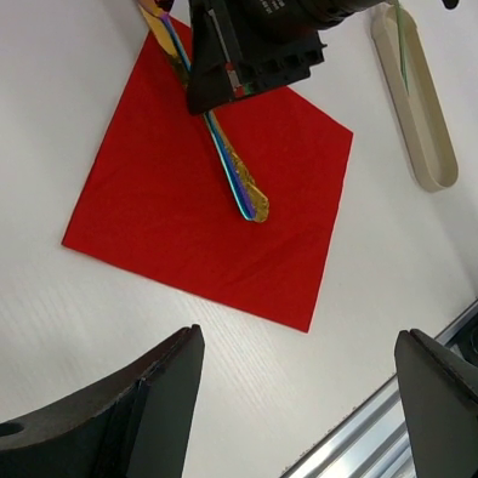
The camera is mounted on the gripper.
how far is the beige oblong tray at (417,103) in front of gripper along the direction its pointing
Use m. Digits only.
0.386
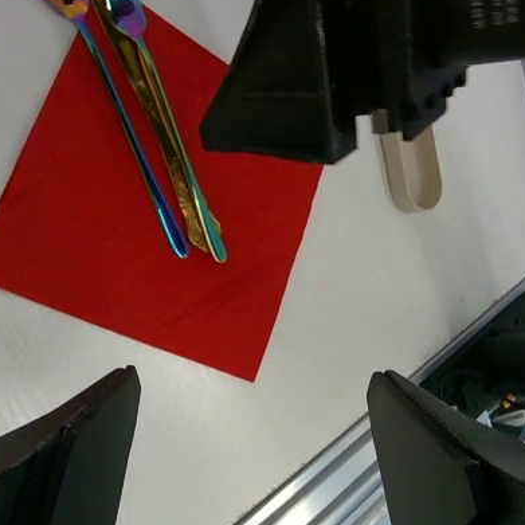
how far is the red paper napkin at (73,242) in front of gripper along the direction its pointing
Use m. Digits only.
0.156
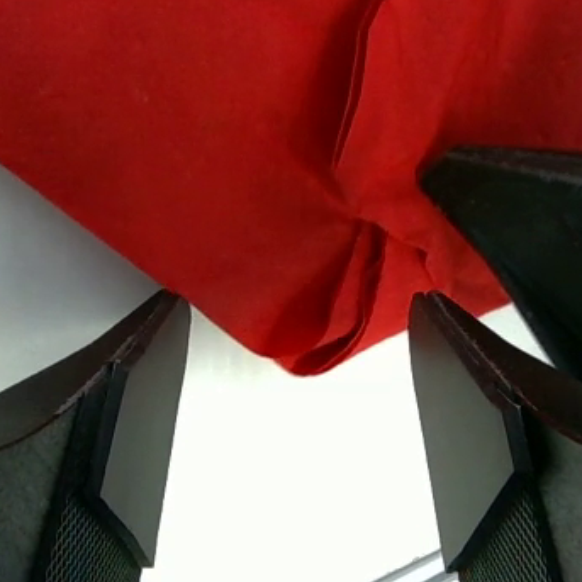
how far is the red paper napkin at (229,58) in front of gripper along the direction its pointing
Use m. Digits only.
0.029
